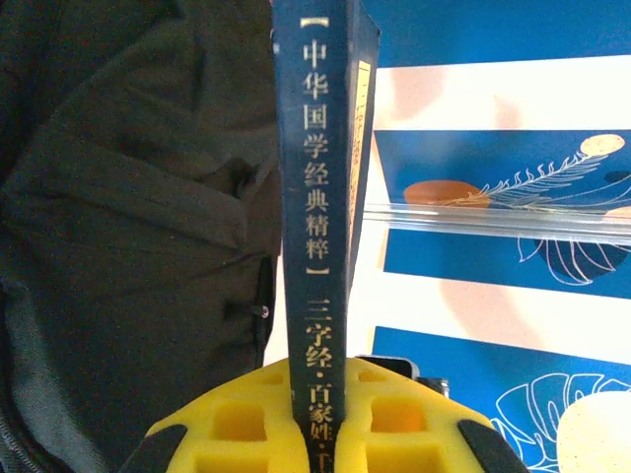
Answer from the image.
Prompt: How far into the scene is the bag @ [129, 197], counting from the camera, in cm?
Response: about 24.5 centimeters

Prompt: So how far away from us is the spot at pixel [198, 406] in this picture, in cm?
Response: about 6.9 centimeters

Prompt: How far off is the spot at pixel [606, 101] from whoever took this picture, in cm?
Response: about 45.0 centimeters

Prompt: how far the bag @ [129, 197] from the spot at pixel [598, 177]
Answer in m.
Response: about 0.660 meters

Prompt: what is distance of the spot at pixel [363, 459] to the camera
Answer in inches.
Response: about 2.1 inches

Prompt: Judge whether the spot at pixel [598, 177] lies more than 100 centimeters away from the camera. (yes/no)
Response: no

